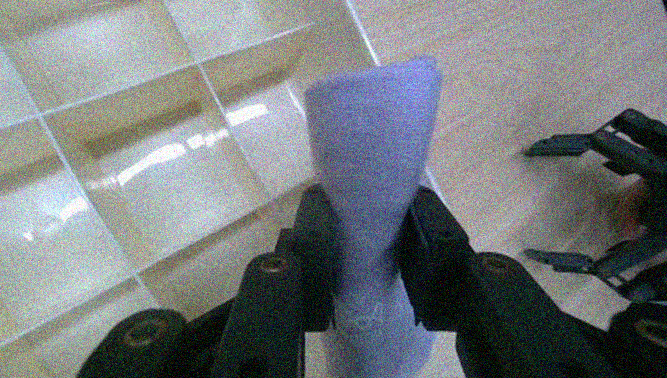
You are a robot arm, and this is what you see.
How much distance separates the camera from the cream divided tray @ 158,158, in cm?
17.2 centimeters

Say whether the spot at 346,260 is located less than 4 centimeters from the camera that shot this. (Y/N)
N

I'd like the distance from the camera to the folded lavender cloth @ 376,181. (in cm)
8.3 centimeters

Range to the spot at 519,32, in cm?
28.5 centimeters

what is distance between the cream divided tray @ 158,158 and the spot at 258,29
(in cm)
9.3 centimeters

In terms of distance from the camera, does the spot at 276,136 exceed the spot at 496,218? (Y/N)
N

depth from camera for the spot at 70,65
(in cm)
16.2 centimeters

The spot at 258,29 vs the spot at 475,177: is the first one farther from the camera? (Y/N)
N

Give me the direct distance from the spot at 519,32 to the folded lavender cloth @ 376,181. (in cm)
28.1 centimeters

